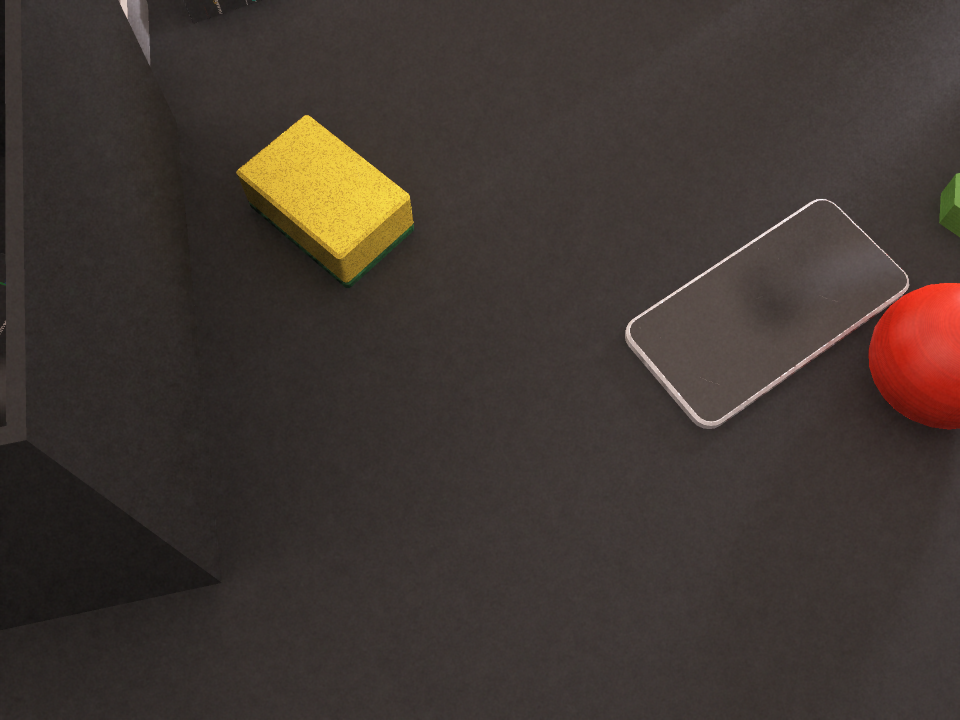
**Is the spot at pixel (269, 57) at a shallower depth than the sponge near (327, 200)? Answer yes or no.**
no

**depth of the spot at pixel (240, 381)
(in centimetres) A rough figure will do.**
52

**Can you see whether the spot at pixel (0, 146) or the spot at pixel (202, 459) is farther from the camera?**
spot at pixel (0, 146)

